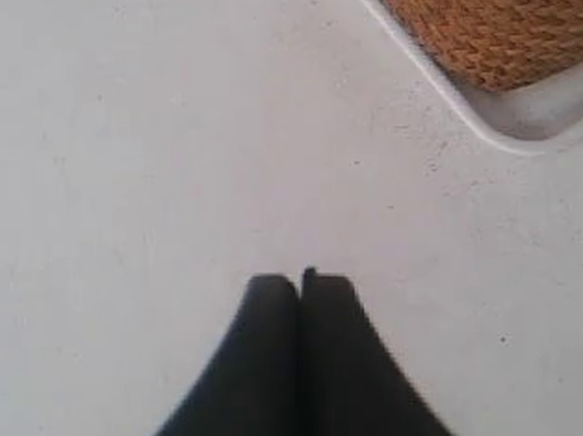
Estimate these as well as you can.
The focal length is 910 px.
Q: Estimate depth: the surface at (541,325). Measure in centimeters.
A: 37.3 cm from the camera.
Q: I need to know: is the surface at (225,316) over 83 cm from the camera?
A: No
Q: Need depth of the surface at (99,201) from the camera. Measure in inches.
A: Depth: 15.4 in.
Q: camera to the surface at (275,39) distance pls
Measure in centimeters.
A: 41.8 cm, roughly.
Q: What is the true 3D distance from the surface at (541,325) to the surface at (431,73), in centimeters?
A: Around 11.8 cm, point to point.
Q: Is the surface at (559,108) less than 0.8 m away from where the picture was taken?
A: Yes
